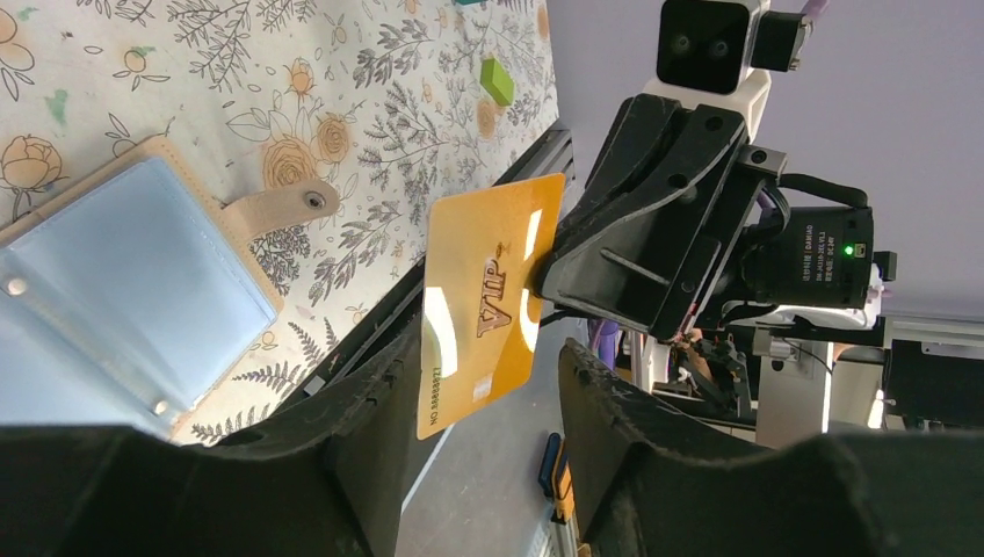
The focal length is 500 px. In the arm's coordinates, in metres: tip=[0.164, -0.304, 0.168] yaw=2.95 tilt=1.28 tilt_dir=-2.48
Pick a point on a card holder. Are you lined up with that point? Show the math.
Card holder: pixel (142, 302)
Going straight down, the gripper lands at: (167, 316)
Error right in the image ≈ -0.010 m
Error up in the image ≈ 0.007 m
Image right, in the arm's axes = (cos(yaw), sin(yaw)) = (cos(2.95), sin(2.95)) = (-0.982, 0.190)
Image up, in the arm's axes = (-sin(yaw), cos(yaw)) = (-0.190, -0.982)
Move = error right × image right + error up × image up = -0.010 × (-0.982, 0.190) + 0.007 × (-0.190, -0.982) = (0.008, -0.009) m
Target = tip + move = (0.164, -0.304) + (0.008, -0.009) = (0.172, -0.313) m
Length of the move = √(0.008² + (-0.009)²) = 0.012 m
Lined up (within 0.02 m)? 0.012 < 0.02, so yes
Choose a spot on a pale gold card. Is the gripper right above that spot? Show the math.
Pale gold card: pixel (493, 225)
Going straight down, the gripper lands at: (167, 316)
Error right in the image ≈ -0.003 m
Error up in the image ≈ 0.036 m
Image right, in the arm's axes = (cos(yaw), sin(yaw)) = (cos(2.95), sin(2.95)) = (-0.982, 0.190)
Image up, in the arm's axes = (-sin(yaw), cos(yaw)) = (-0.190, -0.982)
Move = error right × image right + error up × image up = -0.003 × (-0.982, 0.190) + 0.036 × (-0.190, -0.982) = (-0.004, -0.036) m
Target = tip + move = (0.164, -0.304) + (-0.004, -0.036) = (0.160, -0.340) m
Length of the move = √((-0.004)² + (-0.036)²) = 0.036 m
Lined up (within 0.02 m)? 0.036 ≥ 0.02, so no
